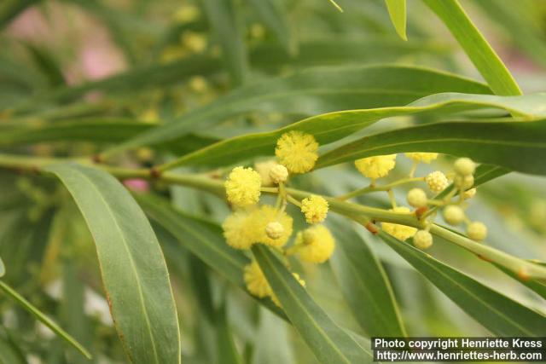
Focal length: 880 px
The distance between the lens and the spot at column 244, row 107 is 23.8 centimeters.
Measured from the camera, the fluffy yellow flower ball at column 297, row 151 is 19.3 centimeters away.
From the viewpoint of this photo, the long slender leaf at column 316, row 96 is 23.3 centimeters away.
